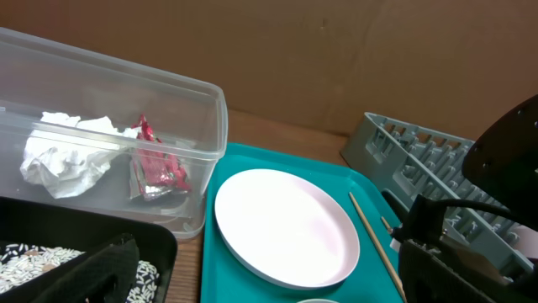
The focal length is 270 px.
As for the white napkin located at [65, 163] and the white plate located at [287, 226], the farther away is the white plate.
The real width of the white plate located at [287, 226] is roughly 0.181 m.
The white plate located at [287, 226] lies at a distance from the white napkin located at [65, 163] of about 0.246 m.
